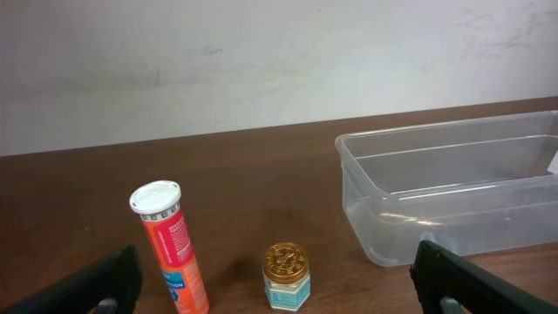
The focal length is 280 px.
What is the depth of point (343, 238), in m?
0.33
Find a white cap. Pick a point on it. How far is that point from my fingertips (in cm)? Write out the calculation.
Where the fingertips would meet: pixel (276, 258), depth ~ 9.5 cm
White cap: pixel (155, 196), depth ~ 19.7 cm
Forward = object depth - fingertip depth = 19.7 - 9.5 = 10.2 cm
Right of the fingertips ~ -8.6 cm
Down from the fingertips ~ -0.7 cm
Straight-line distance = sqrt(forward**2 + right**2 + down**2) = sqrt(10.2**2 + (-8.6)**2 + (-0.7)**2) = 13.4 cm
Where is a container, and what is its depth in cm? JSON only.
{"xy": [415, 182], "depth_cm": 39.4}
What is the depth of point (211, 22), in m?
0.52
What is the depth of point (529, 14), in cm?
59.0
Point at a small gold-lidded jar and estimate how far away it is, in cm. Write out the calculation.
Position in the image: (285, 261)
Edges: (264, 276), (309, 276)
Apparent size = 309 - 264 = 45 px
Physical size ~ 3.9 cm
Distance from the camera = focal length * physical size / apparent size = 280 * 3.9 / 45 = 24.3 cm
